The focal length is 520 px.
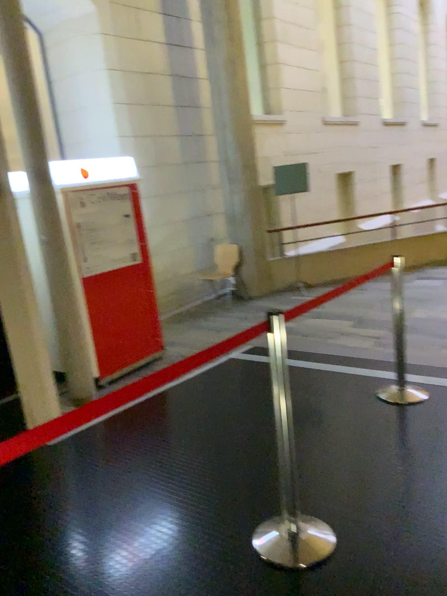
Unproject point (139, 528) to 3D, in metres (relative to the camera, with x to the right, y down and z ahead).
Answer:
(-0.39, 1.07, 2.43)

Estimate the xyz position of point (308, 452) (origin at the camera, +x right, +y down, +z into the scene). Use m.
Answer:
(0.49, 0.89, 3.01)

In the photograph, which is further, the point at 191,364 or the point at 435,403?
the point at 435,403

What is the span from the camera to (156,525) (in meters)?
2.44

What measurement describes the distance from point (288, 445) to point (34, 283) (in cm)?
219

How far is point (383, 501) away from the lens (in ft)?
8.08

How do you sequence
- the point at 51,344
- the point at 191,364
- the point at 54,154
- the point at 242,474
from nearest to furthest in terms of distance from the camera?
the point at 191,364
the point at 242,474
the point at 51,344
the point at 54,154

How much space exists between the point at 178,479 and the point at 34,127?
3.04m

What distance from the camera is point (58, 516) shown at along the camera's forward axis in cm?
258

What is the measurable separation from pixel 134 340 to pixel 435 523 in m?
3.24

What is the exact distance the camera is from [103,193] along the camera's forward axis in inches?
186

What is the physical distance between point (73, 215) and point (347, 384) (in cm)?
268

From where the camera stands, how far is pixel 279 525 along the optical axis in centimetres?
230

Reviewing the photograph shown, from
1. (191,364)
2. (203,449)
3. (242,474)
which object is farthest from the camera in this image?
(203,449)

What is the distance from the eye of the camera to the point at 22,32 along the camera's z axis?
158 inches

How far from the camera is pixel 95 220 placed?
4725mm

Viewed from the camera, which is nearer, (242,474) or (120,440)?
(242,474)

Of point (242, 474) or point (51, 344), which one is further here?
point (51, 344)

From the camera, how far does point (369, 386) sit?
397 cm

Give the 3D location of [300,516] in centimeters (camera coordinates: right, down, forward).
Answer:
(35, 99, 238)

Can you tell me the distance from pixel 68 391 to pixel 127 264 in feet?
4.15

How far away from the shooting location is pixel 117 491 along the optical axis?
277 centimetres

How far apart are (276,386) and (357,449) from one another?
114 cm
